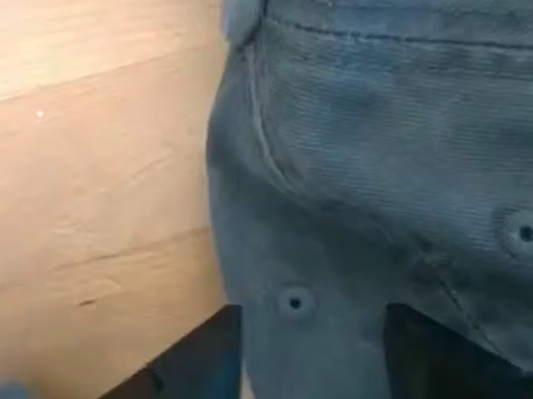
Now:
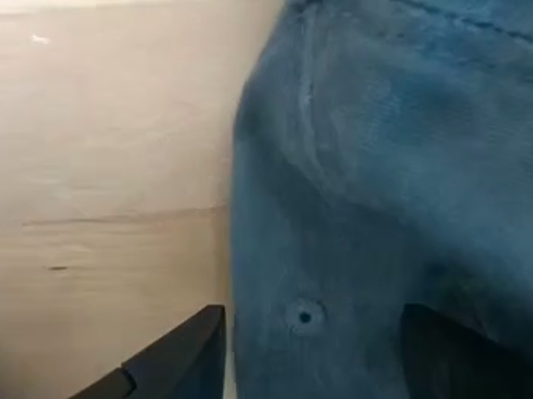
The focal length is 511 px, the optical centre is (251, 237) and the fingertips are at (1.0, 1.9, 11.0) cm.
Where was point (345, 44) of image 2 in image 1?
[278, 72]
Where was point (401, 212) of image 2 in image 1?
[353, 197]
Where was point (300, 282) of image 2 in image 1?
[284, 273]
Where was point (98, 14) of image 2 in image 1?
[86, 84]
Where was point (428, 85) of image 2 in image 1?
[351, 92]
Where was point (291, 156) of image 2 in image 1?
[258, 170]
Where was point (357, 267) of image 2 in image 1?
[335, 248]
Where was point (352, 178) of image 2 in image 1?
[308, 178]
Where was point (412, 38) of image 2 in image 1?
[330, 57]
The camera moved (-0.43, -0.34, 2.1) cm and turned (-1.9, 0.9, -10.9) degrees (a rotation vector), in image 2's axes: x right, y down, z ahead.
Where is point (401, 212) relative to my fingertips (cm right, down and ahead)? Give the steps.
Match in image 1: (353, 197)
Lens distortion: small
Corrected for the turn = (353, 197) rotated by (1.9, -0.9, 10.9) degrees = (352, 199)
Parallax in x = 352 - 401 = -49 px
Pixels from centre = 352 - 251 = 101 px
Depth = (focal length · move right - pixels from centre · move ahead) / parallax = (511 · (-0.43) - 101 · 2.1) / (-49) = (-219.73 - 212.1) / (-49) = -431.83 / (-49) = 8.8 cm
Right of the camera = (x - centre x) · depth / focal length = (401 - 251) · 8.8 / 511 = 2.6 cm
Down from the camera = (y - centre y) · depth / focal length = (212 - 237) · 8.8 / 511 = -0.4 cm
Offset = (right, down, depth) - fingertips = (2.6, -0.4, 8.8) - (1.0, 1.9, 11.0) = (1.6, -2.3, -2.2) cm
Would the fingertips close on that exact spot? no
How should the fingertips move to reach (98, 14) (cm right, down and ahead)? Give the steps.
Match in image 1: (86, 84)
Lens distortion: small
Corrected for the turn = (86, 84) rotated by (1.9, -0.9, 10.9) degrees = (109, 35)
Parallax in y = 35 - 14 = 21 px
Pixels from centre = 35 - 237 = -202 px
Depth = (focal length · move down - pixels from centre · move ahead) / parallax = (511 · (-0.34) - (-202) · 2.1) / 21 = (-173.74 - (-424.2)) / 21 = 250.46 / 21 = 11.9 cm
Right of the camera = (x - centre x) · depth / focal length = (98 - 251) · 11.9 / 511 = -3.6 cm
Down from the camera = (y - centre y) · depth / focal length = (14 - 237) · 11.9 / 511 = -5.2 cm
Offset = (right, down, depth) - fingertips = (-3.6, -5.2, 11.9) - (1.0, 1.9, 11.0) = (-4.6, -7.1, 0.9) cm
Would the fingertips close on that exact spot? no
